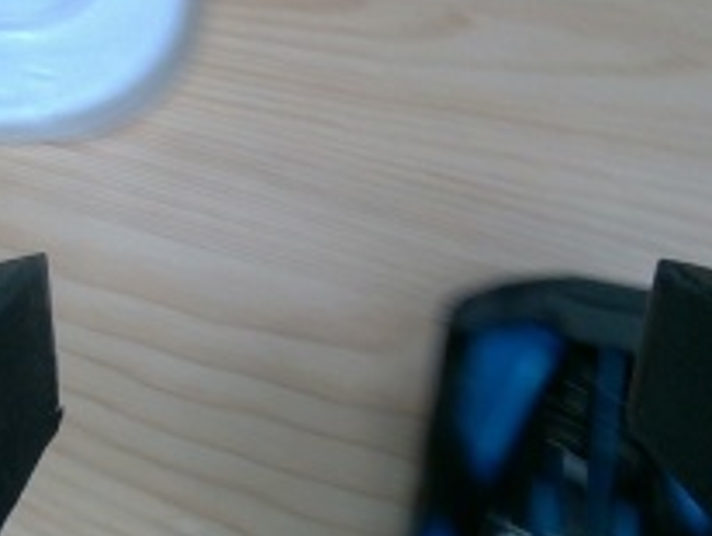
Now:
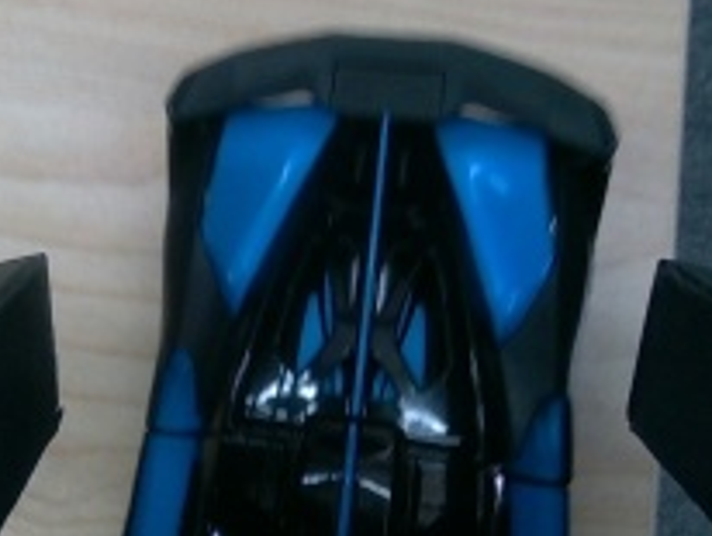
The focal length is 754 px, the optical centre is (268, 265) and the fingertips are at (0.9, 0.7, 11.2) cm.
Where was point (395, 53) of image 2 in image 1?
[617, 297]
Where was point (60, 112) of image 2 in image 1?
[313, 282]
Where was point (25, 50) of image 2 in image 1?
[286, 226]
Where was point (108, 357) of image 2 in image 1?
[349, 494]
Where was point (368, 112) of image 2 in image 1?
[590, 340]
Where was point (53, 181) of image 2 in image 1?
[305, 340]
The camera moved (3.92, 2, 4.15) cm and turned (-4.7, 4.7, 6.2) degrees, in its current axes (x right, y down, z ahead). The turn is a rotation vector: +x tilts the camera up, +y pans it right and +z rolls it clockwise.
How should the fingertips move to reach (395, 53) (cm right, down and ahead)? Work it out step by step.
In image 1: (617, 297)
Lens distortion: small
With the camera's turn undone = (617, 297) rotated by (4.7, -4.7, -6.2) degrees = (543, 202)
Parallax in y = 202 - 53 = 149 px
Pixels from centre = 202 - 265 = -63 px
Depth = (focal length × move down - pixels from centre × move ahead) / parallax = (754 × 2 - (-63) × 4.15) / 149 = (1508 - (-261.45)) / 149 = 1769.45 / 149 = 11.9 cm
Right of the camera = (x - centre x) × depth / focal length = (395 - 268) × 11.9 / 754 = 2.0 cm
Down from the camera = (y - centre y) × depth / focal length = (53 - 265) × 11.9 / 754 = -3.3 cm
From the fingertips = (right, down, depth) - fingertips = (2.0, -3.3, 11.9) - (0.9, 0.7, 11.2) = (1.1, -4.0, 0.7) cm
If I closed now, would that point be between the fingertips? no
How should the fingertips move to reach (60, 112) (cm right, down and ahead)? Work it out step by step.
In image 1: (313, 282)
Lens distortion: small
With the camera's turn undone = (313, 282) rotated by (4.7, -4.7, -6.2) degrees = (249, 219)
Parallax in x = 249 - 60 = 189 px
Pixels from centre = 249 - 268 = -19 px
Depth = (focal length × move right - pixels from centre × move ahead) / parallax = (754 × 3.92 - (-19) × 4.15) / 189 = (2955.68 - (-78.85)) / 189 = 3034.53 / 189 = 16.1 cm
Right of the camera = (x - centre x) × depth / focal length = (60 - 268) × 16.1 / 754 = -4.4 cm
Down from the camera = (y - centre y) × depth / focal length = (112 - 265) × 16.1 / 754 = -3.3 cm
From the fingertips = (right, down, depth) - fingertips = (-4.4, -3.3, 16.1) - (0.9, 0.7, 11.2) = (-5.3, -4.0, 4.9) cm
If I closed now, would that point be between the fingertips? no
